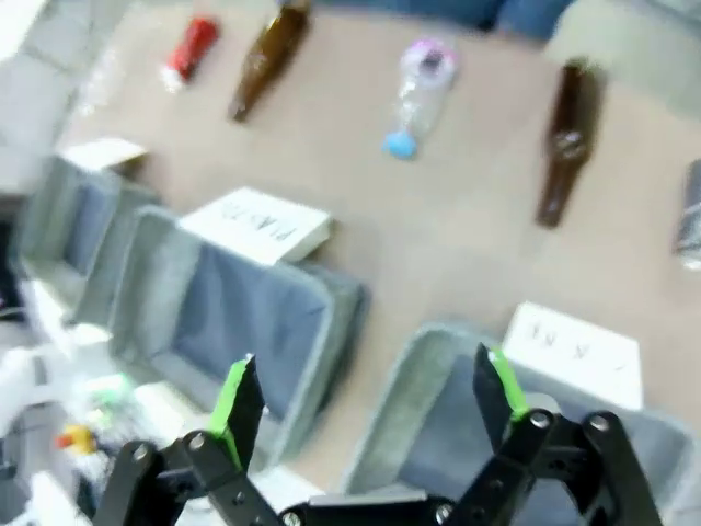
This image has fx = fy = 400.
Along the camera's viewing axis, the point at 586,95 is 32.7 cm out.
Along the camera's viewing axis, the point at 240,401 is 12.5 cm out.
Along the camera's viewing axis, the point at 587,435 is 8.4 cm out.
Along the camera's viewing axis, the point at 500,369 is 12.1 cm out.
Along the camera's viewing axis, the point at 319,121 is 47.0 cm out.
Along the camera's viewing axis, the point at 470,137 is 39.0 cm out.
